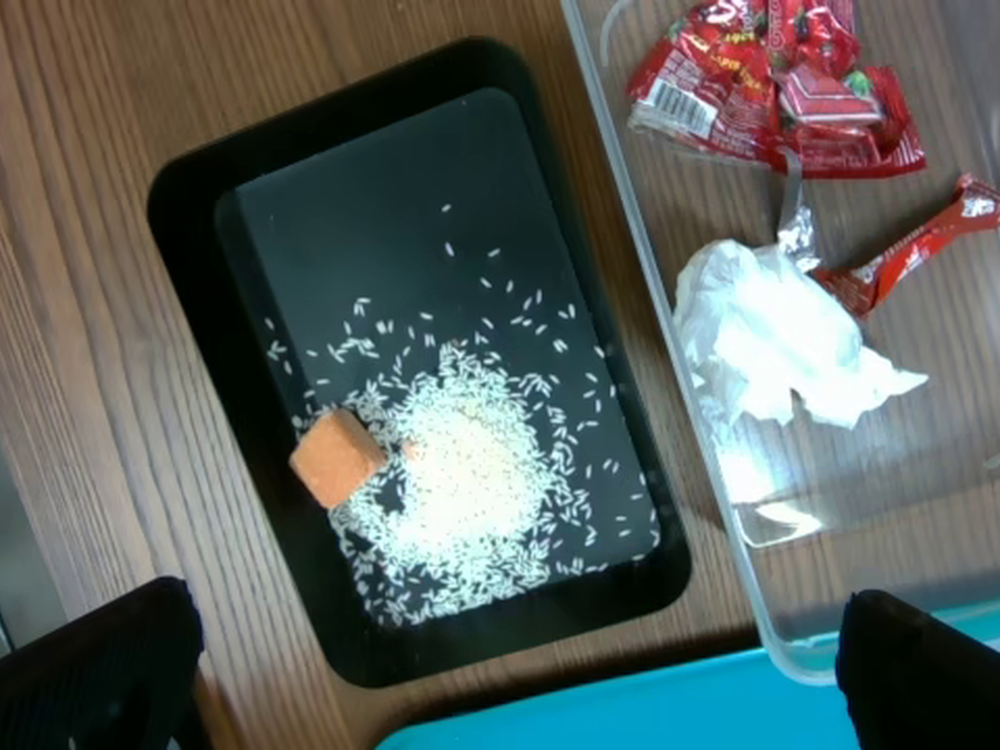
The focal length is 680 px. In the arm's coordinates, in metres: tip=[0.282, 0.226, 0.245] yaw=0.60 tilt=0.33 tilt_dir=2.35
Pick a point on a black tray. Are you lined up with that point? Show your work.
Black tray: pixel (253, 196)
Where the gripper would land: (549, 380)
Gap right in the picture ≈ -0.149 m
Gap up in the picture ≈ 0.090 m
Picture right, in the arm's axes = (cos(yaw), sin(yaw)) = (cos(0.60), sin(0.60)) = (0.825, 0.565)
Picture up, in the arm's axes = (-sin(yaw), cos(yaw)) = (-0.565, 0.825)
Move = gap right × picture right + gap up × picture up = -0.149 × (0.825, 0.565) + 0.090 × (-0.565, 0.825) = (-0.174, -0.010) m
Target = tip + move = (0.282, 0.226) + (-0.174, -0.010) = (0.108, 0.216) m
Distance to move = √((-0.174)² + (-0.010)²) = 0.174 m
Lined up (within 0.02 m)? 0.174 ≥ 0.02, so no
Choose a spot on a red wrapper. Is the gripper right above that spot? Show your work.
Red wrapper: pixel (748, 48)
Where the gripper would land: (549, 380)
Gap right in the picture ≈ 0.086 m
Gap up in the picture ≈ 0.151 m
Picture right, in the arm's axes = (cos(yaw), sin(yaw)) = (cos(0.60), sin(0.60)) = (0.825, 0.565)
Picture up, in the arm's axes = (-sin(yaw), cos(yaw)) = (-0.565, 0.825)
Move = gap right × picture right + gap up × picture up = 0.086 × (0.825, 0.565) + 0.151 × (-0.565, 0.825) = (-0.014, 0.173) m
Target = tip + move = (0.282, 0.226) + (-0.014, 0.173) = (0.268, 0.399) m
Distance to move = √((-0.014)² + 0.173²) = 0.174 m
Lined up (within 0.02 m)? 0.174 ≥ 0.02, so no
